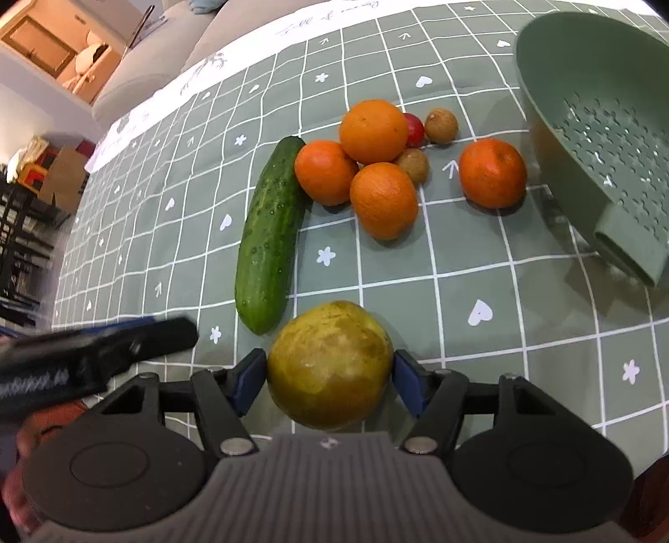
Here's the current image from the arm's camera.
With only a small cloth at hand, which would be easier to cover completely, the large yellow-green fruit at pixel (330,359) or the small brown fruit at pixel (440,123)? -> The small brown fruit.
If the two objects were slid sideways until they lined up along the camera's line of sight, which would be blocked from view, the large yellow-green fruit at pixel (330,359) or the cucumber? -> The cucumber.
If someone blew on the green colander from the side facing away from the middle of the photo, which way would it drift in the image, right or left? -> Left.
If the cucumber were perfectly sharp in this shot, would any blur on the large yellow-green fruit at pixel (330,359) come from it being in front of the focus or behind the focus? -> In front of the focus.
In which direction, rightward or leftward from the camera, would a sideways sweep of the green colander bring it into contact with the small brown fruit at pixel (440,123)? -> Leftward.
Scanning the image right to left, which of the cucumber or the small brown fruit at pixel (440,123) would the arm reach last? -> The cucumber.
